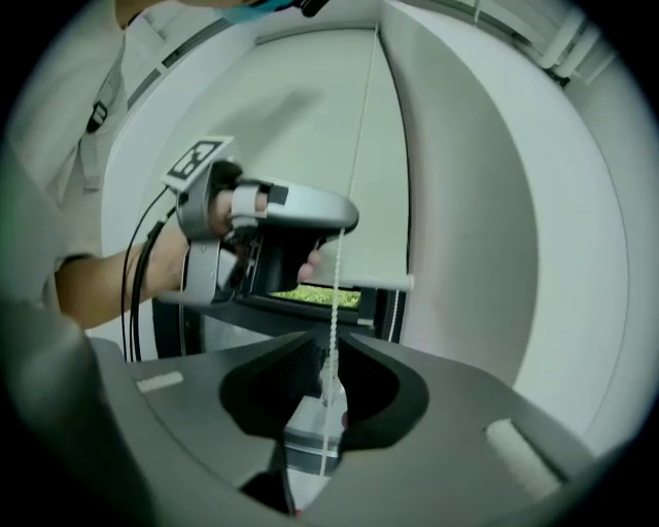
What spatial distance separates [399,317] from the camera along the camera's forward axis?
273 mm

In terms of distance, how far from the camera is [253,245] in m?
0.15

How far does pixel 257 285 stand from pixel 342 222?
10.3 centimetres

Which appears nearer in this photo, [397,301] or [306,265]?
[306,265]

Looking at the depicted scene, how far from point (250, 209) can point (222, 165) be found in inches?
1.69

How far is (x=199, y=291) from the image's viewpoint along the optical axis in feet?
0.32

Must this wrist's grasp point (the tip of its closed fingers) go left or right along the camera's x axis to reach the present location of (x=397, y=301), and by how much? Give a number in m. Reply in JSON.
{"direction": "right", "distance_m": 0.134}

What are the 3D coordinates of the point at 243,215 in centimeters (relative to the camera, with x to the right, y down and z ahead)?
(-6.5, -3.3, 10.6)

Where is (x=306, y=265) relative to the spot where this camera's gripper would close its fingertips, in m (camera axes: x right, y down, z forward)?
(-0.016, -0.047, 0.042)

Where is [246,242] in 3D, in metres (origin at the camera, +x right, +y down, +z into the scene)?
(-0.084, -0.017, 0.146)

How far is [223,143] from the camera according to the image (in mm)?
97

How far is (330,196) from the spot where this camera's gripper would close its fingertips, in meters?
0.10

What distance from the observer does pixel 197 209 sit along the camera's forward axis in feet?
0.28

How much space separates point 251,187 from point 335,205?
6.6cm

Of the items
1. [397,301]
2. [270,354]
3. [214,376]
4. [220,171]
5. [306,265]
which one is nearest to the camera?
[214,376]

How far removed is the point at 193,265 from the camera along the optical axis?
0.324 feet

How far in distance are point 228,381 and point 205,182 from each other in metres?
0.12

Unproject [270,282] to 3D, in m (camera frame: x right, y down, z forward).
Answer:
(-0.060, 0.024, 0.150)

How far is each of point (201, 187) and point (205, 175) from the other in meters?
0.01

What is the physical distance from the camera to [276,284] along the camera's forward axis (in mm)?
151

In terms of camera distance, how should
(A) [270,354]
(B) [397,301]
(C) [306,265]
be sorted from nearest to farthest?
(A) [270,354] < (C) [306,265] < (B) [397,301]

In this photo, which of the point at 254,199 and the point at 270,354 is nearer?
the point at 270,354

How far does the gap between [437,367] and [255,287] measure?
15.6 centimetres

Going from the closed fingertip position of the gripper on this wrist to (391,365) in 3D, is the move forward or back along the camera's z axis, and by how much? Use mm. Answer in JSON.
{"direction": "back", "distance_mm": 48}

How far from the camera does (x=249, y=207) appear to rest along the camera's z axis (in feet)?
0.34

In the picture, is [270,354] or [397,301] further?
[397,301]

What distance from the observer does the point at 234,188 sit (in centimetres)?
11.0
